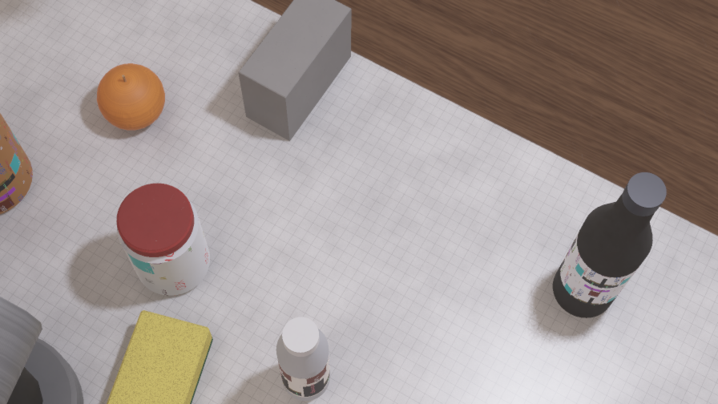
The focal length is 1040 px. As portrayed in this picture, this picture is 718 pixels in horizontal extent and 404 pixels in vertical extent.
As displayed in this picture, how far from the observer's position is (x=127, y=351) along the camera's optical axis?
943mm

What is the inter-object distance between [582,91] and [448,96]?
0.768ft

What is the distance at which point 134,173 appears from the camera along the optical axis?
1053 mm

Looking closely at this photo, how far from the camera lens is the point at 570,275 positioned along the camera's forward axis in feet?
3.082

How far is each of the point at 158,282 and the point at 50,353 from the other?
0.378 ft

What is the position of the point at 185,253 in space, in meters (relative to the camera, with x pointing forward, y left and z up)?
(0.922, 0.155, -0.046)

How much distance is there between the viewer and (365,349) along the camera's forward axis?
98.2 centimetres

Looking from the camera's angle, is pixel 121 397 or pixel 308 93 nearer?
pixel 121 397

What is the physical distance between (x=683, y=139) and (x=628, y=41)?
208mm

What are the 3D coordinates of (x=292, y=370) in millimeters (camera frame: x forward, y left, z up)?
(871, 56, -142)

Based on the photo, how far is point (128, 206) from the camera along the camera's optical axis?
914mm

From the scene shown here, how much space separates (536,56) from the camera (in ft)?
5.970

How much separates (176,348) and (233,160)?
0.701ft

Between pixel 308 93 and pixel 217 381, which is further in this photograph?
pixel 308 93

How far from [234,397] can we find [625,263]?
1.230 feet

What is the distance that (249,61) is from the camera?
1003mm

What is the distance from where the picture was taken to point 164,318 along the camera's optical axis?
3.138 feet

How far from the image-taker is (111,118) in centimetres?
103.4

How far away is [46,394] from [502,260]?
17.53 inches

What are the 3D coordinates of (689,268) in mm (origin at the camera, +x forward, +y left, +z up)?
(1019, -326, -66)
